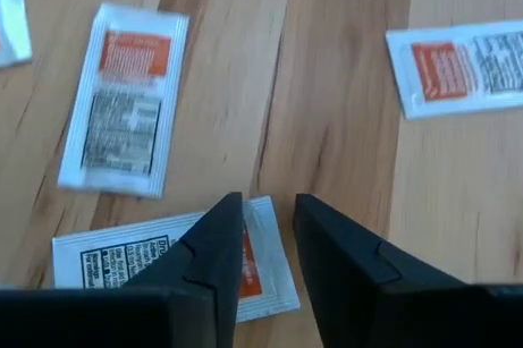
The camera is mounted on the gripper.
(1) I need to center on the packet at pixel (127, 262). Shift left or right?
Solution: Left
